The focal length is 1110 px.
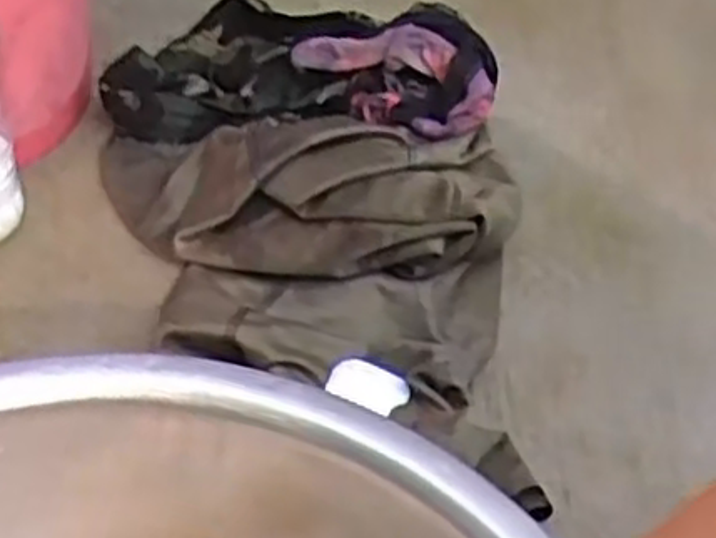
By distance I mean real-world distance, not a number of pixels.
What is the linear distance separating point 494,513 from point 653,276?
0.375 metres

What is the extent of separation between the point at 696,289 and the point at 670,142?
0.156 m

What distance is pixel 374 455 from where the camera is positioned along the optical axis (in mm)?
510

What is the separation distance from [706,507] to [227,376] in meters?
0.247

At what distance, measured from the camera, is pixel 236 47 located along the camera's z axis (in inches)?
36.70

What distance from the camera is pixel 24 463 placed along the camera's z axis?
0.523m

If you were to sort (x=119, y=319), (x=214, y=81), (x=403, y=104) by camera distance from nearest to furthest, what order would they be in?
(x=119, y=319), (x=403, y=104), (x=214, y=81)

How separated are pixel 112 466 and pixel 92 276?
0.238 meters

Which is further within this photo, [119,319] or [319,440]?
[119,319]

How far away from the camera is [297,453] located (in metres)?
0.526

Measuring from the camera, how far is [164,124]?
0.842 metres

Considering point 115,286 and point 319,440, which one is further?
point 115,286

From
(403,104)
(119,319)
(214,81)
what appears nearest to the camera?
(119,319)

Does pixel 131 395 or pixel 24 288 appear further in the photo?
pixel 24 288

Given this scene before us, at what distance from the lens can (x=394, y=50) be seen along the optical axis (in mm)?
841

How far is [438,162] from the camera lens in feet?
2.542

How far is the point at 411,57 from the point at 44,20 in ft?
0.891

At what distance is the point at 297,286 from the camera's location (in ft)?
2.434

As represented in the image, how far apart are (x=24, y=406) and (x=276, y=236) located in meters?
0.271

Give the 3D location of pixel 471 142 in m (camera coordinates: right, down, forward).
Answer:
(0.082, -0.092, 0.803)

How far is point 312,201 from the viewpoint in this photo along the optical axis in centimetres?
74.1

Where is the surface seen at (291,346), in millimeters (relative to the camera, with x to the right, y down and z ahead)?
(-41, 48, 682)

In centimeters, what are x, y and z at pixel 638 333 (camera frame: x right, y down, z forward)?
(19.2, 4.4, 76.6)
